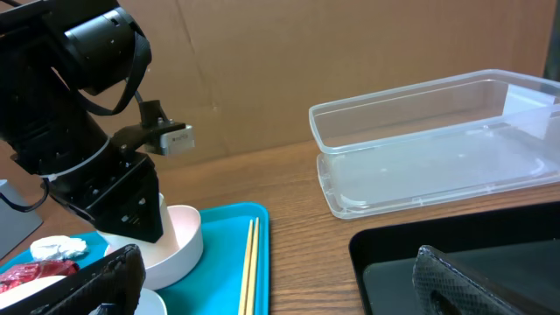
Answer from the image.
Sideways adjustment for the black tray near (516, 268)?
right by 22.4 cm
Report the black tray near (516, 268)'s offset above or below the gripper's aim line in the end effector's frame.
down by 13.4 cm
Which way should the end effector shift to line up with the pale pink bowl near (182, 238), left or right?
left
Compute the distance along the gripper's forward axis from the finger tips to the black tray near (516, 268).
around 12.7 cm
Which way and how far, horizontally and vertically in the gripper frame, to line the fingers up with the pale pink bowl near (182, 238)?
left by 12.3 cm, down by 17.5 cm
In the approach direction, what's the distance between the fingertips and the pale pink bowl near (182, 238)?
around 21.4 cm
